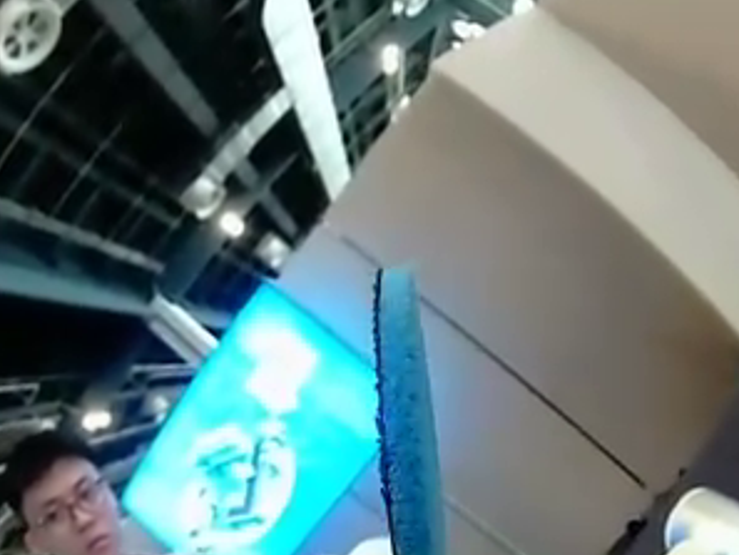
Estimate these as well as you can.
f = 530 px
Is the point at (138,240) or is the point at (717,185) the farther one from the camera? Format: JSON
Answer:
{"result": "point at (138,240)"}
From the camera's point of view, how much farther is the point at (160,354) than the point at (264,292) in m? Format: JSON
Answer:
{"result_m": 5.18}
Of the point at (533,200) and the point at (210,180), which has the smaller depth? Format: JSON
Answer:
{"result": "point at (533,200)"}
Could you estimate how far the point at (389,210) is from the camera in m? Format: JSON
Answer:
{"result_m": 1.92}
distance the point at (138,240) and the point at (717,185)
Use m. Format: JSON
Answer:
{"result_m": 6.45}
